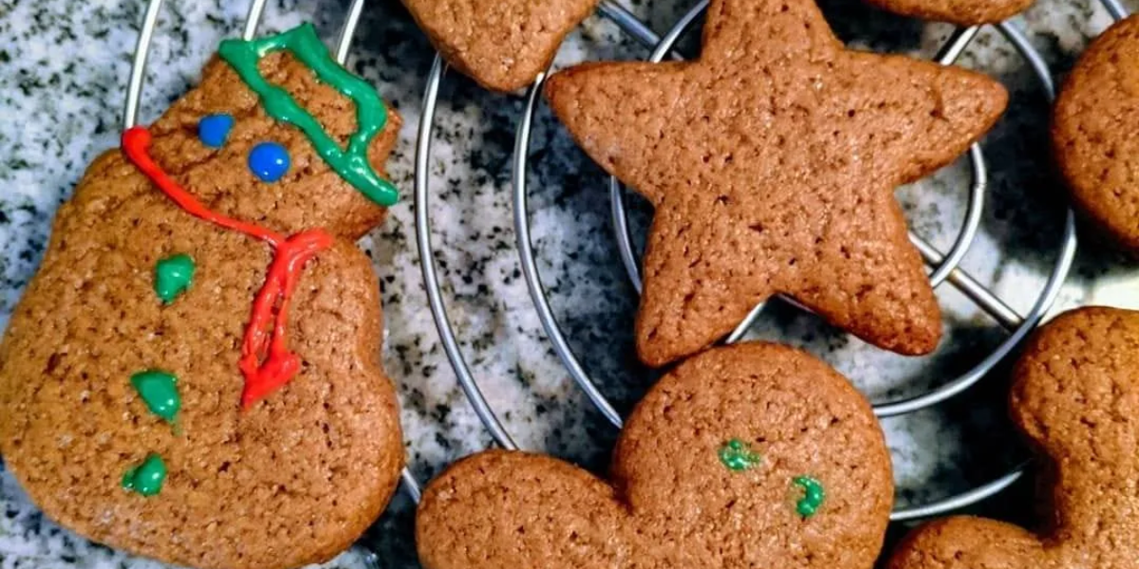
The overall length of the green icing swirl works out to 3 cm.
